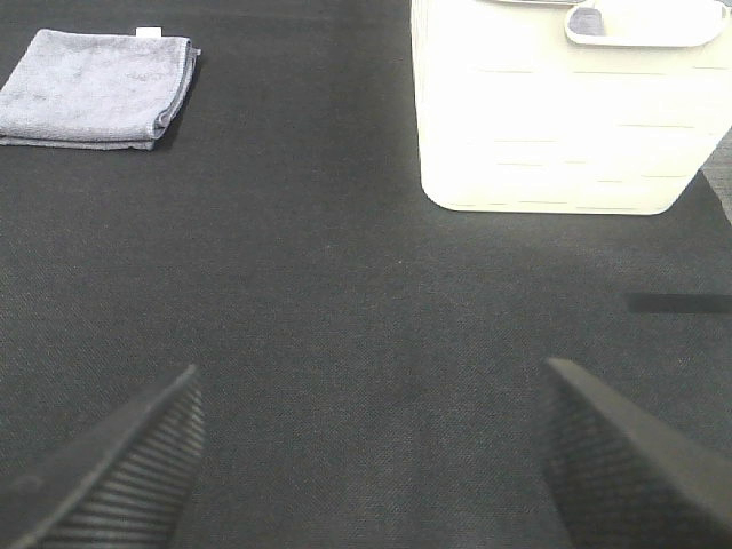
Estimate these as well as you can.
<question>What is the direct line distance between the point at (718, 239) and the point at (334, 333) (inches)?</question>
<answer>approx. 12.6 in</answer>
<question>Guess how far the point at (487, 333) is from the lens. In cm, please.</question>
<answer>approx. 40.8 cm</answer>
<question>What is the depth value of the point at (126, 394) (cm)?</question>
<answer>approx. 37.5 cm</answer>
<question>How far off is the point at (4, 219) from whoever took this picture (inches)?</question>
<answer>approx. 18.4 in</answer>
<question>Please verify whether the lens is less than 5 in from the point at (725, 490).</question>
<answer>yes</answer>
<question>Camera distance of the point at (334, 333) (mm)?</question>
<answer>approx. 406 mm</answer>
